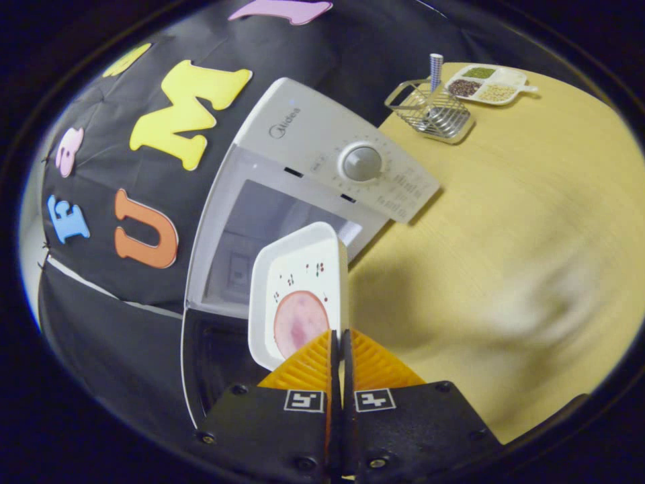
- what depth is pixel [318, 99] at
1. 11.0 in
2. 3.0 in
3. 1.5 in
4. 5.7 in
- 4
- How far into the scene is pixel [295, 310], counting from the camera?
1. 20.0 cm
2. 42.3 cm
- 1
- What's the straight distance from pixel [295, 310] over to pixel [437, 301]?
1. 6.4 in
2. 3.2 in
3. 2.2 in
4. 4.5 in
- 1
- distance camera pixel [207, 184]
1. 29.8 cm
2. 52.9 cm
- 2
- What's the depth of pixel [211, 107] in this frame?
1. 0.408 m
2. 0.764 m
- 1
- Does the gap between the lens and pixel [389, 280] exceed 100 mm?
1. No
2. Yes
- 2
